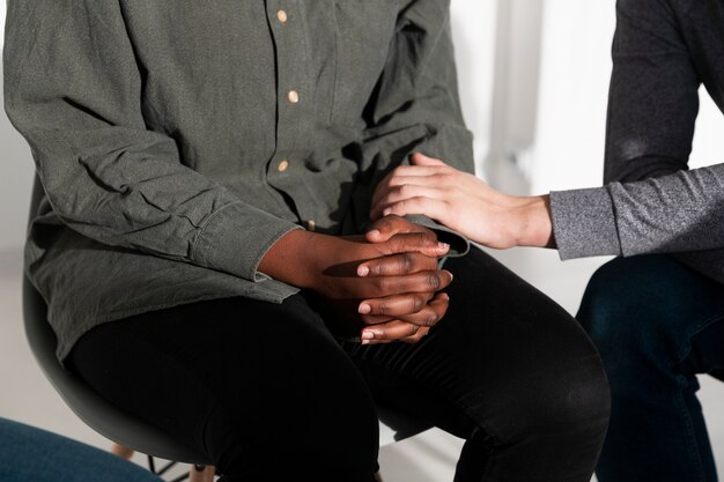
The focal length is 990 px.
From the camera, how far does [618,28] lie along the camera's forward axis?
1395mm

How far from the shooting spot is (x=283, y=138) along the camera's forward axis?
127 cm

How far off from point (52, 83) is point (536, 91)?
1674 millimetres

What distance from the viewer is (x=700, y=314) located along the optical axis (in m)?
1.23

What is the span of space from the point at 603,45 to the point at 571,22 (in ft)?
0.35

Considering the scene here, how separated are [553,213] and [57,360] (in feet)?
2.13

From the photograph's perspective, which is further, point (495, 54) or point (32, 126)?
point (495, 54)

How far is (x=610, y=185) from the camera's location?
125 centimetres

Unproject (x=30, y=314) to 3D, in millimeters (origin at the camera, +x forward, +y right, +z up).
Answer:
(1312, -439, -98)

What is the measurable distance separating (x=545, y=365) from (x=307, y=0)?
0.56 metres

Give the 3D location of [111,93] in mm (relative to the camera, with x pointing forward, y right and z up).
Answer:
(1169, -295, 175)

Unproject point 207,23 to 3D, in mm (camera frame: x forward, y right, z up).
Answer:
(1198, -187, 263)

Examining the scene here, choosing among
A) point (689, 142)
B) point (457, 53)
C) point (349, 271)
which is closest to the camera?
point (349, 271)

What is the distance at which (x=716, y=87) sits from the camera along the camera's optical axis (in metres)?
1.33

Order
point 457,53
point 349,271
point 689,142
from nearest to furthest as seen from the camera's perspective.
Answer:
point 349,271 < point 689,142 < point 457,53

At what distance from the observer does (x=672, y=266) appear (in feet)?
4.19

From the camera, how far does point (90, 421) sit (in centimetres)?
114

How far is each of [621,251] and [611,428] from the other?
23cm

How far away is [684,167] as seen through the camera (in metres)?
1.37

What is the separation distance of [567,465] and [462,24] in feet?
5.38

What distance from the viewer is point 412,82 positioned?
1.38 metres

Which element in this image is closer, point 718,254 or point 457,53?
point 718,254
